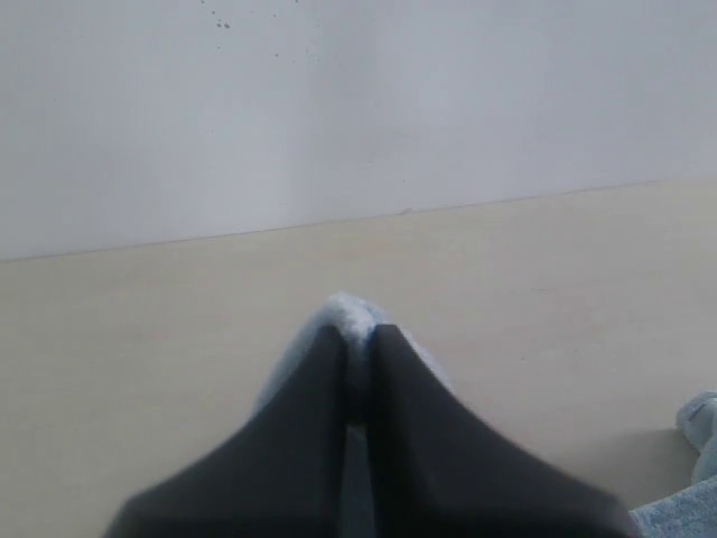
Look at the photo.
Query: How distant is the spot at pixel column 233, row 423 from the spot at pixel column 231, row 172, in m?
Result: 0.374 metres.
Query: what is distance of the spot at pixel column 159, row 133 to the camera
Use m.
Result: 0.744 metres.
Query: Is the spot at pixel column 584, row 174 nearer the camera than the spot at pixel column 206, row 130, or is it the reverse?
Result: The spot at pixel column 206, row 130.
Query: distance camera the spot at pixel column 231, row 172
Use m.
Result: 0.809 metres.
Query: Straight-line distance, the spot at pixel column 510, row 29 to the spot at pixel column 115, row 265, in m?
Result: 0.661 metres.
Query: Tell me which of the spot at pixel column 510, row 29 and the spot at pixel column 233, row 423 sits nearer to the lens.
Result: The spot at pixel column 233, row 423.
